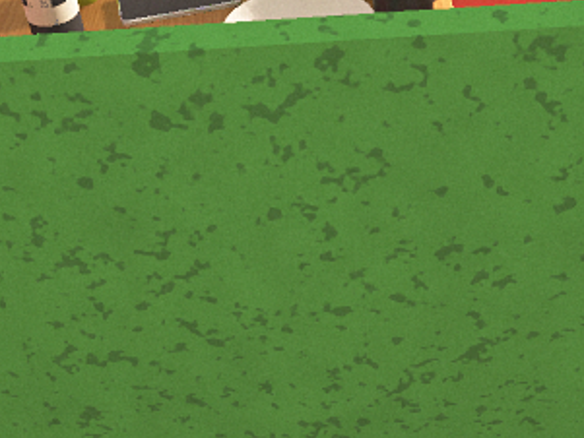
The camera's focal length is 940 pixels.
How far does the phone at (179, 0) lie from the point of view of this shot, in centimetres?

roughly 115.0 centimeters

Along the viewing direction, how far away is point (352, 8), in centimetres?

roughly 109.5 centimeters

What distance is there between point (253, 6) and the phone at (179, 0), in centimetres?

roughly 10.1 centimeters

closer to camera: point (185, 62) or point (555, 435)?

point (185, 62)

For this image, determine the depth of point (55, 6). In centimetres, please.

roughly 105.5 centimeters

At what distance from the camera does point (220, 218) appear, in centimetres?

roughly 45.3 centimeters

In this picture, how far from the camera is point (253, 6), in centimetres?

roughly 111.2 centimeters

